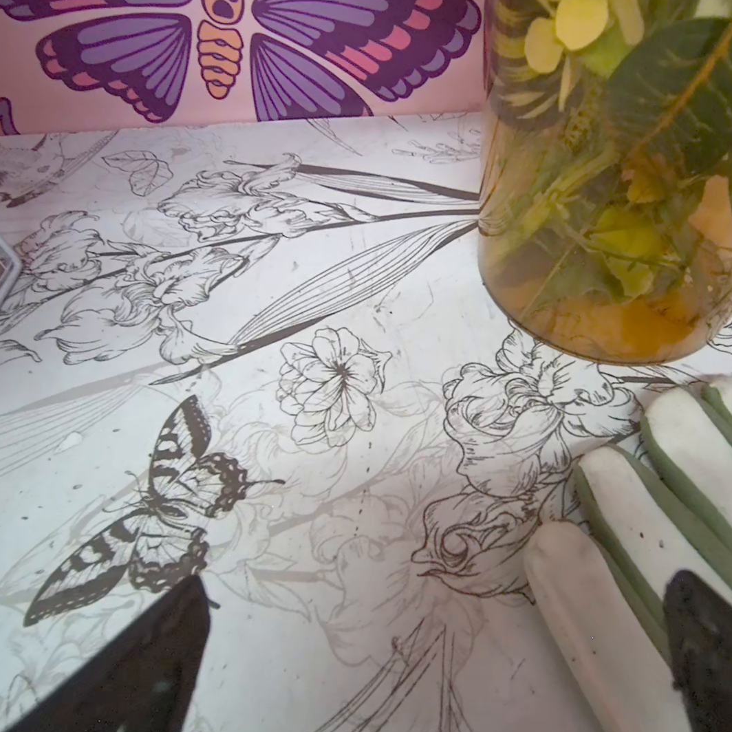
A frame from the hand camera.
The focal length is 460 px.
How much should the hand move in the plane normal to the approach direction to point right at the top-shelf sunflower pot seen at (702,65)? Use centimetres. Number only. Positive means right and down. 7.4, -9.4
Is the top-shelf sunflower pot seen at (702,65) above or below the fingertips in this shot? above
